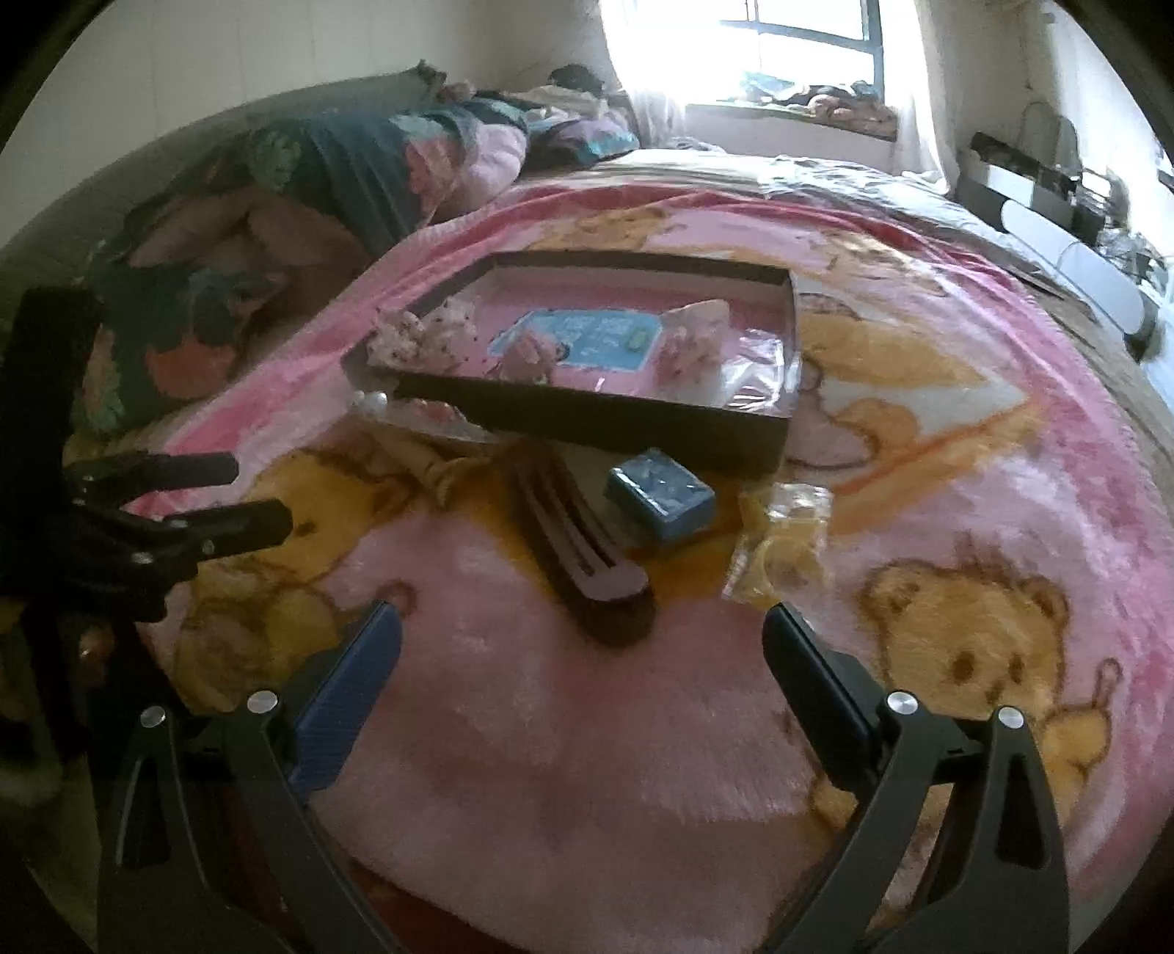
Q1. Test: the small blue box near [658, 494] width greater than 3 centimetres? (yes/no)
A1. Yes

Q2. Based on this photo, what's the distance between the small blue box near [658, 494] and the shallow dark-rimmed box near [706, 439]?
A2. Approximately 4.8 centimetres.

